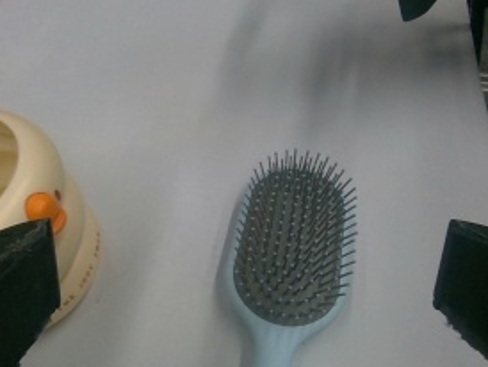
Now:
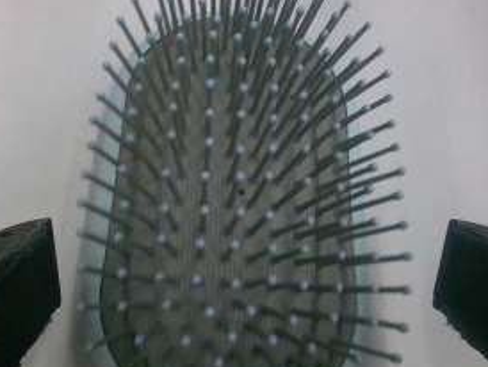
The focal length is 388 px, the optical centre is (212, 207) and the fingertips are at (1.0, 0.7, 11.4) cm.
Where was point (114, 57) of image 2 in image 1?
[250, 185]
